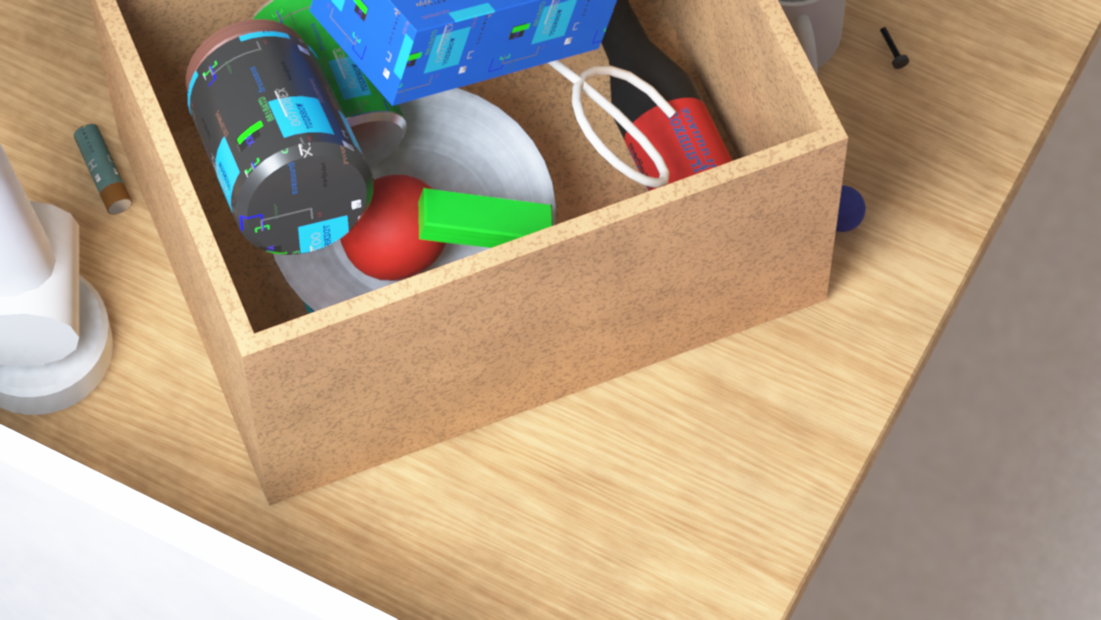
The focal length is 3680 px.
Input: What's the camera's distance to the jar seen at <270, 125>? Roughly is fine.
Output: 2.2 m
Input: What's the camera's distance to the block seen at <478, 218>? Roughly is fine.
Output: 2.3 m
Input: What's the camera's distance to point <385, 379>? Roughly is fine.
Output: 2.3 m
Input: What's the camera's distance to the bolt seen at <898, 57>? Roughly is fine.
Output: 2.6 m
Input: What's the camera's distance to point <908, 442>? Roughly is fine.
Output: 3.3 m
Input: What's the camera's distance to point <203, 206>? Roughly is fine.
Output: 2.5 m
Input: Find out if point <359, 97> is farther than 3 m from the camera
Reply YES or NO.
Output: NO
